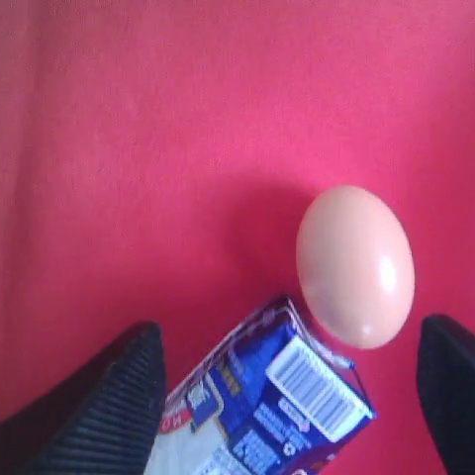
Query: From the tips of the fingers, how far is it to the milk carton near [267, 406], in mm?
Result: approximately 42 millimetres
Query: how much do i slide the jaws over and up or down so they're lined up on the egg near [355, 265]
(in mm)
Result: right: 22 millimetres, up: 4 millimetres
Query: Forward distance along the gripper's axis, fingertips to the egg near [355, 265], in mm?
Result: approximately 42 millimetres
